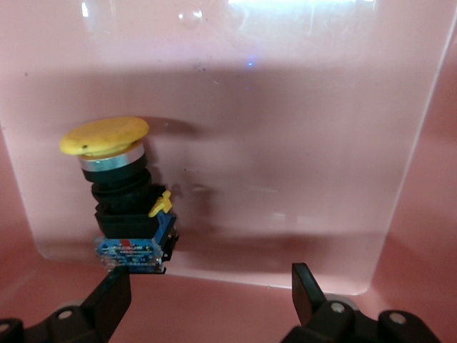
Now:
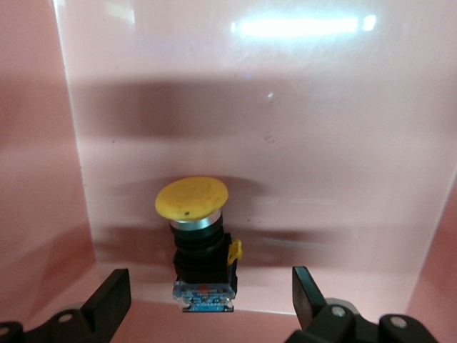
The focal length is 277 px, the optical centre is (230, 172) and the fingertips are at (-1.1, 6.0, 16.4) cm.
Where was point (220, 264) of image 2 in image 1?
[141, 215]
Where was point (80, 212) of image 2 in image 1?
[2, 161]
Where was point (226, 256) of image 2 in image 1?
[151, 207]
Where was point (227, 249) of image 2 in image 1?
[154, 200]
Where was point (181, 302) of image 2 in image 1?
[105, 261]
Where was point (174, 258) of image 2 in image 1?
[95, 210]
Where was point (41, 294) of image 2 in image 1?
out of view
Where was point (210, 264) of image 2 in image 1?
[129, 214]
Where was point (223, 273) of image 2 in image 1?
[145, 226]
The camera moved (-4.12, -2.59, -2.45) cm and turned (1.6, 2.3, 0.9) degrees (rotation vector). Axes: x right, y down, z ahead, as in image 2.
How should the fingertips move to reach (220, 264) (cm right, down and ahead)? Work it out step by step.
In image 1: (141, 215)
Lens distortion: small
With the camera's turn undone = (141, 215) rotated by (-1.6, -2.3, -0.9) degrees = (129, 225)
Disparity in x = 129 - 220 = -91 px
Pixels from centre = 129 - 230 = -101 px
Depth = (focal length · move right - pixels from centre · move ahead) / disparity = (277 · (-4.12) - (-101) · (-2.45)) / (-91) = (-1141.24 - 247.45) / (-91) = -1388.69 / (-91) = 15.3 cm
Right of the camera = (x - centre x) · depth / focal length = (220 - 230) · 15.3 / 277 = -0.6 cm
Down from the camera = (y - centre y) · depth / focal length = (264 - 172) · 15.3 / 277 = 5.1 cm
From the fingertips = (right, down, depth) - fingertips = (-0.6, 5.1, 15.3) - (-1.1, 6.0, 16.4) = (0.5, -0.9, -1.1) cm
Between the fingers? yes
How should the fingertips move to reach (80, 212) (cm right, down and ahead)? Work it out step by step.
In image 1: (2, 161)
Lens distortion: small
With the camera's turn undone = (2, 161) rotated by (-1.6, -2.3, -0.9) degrees = (-17, 172)
Disparity in x = -17 - 80 = -97 px
Pixels from centre = -17 - 230 = -247 px
Depth = (focal length · move right - pixels from centre · move ahead) / disparity = (277 · (-4.12) - (-247) · (-2.45)) / (-97) = (-1141.24 - 605.15) / (-97) = -1746.39 / (-97) = 18.0 cm
Right of the camera = (x - centre x) · depth / focal length = (80 - 230) · 18.0 / 277 = -9.7 cm
Down from the camera = (y - centre y) · depth / focal length = (212 - 172) · 18.0 / 277 = 2.6 cm
From the fingertips = (right, down, depth) - fingertips = (-9.7, 2.6, 18.0) - (-1.1, 6.0, 16.4) = (-8.6, -3.4, 1.6) cm
Between the fingers? no
